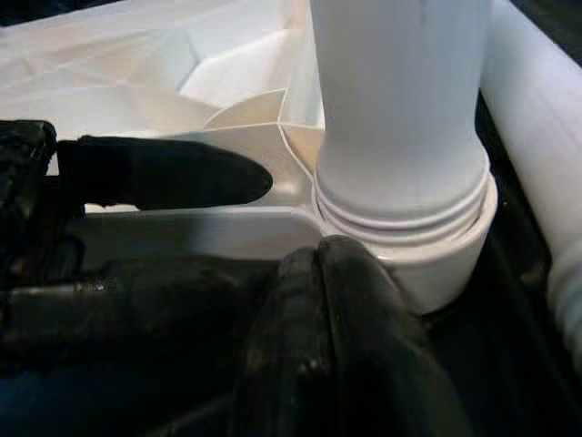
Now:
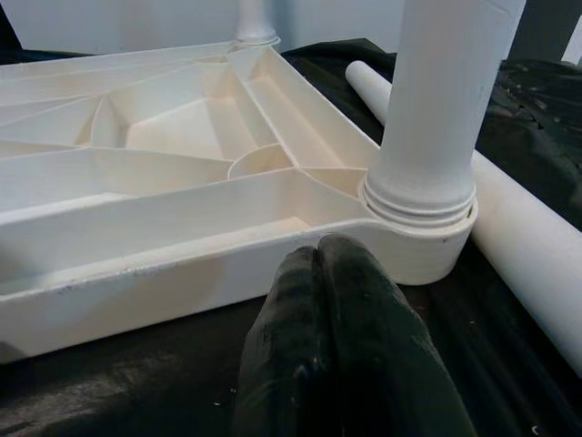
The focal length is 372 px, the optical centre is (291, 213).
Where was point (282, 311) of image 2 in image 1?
on the gripper
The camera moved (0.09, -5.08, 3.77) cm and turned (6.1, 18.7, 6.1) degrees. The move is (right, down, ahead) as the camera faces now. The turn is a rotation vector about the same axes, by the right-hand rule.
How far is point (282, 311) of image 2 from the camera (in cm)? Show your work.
Match in image 1: it moves with the camera, so can't triangulate
Depth ≈ 6.5 cm
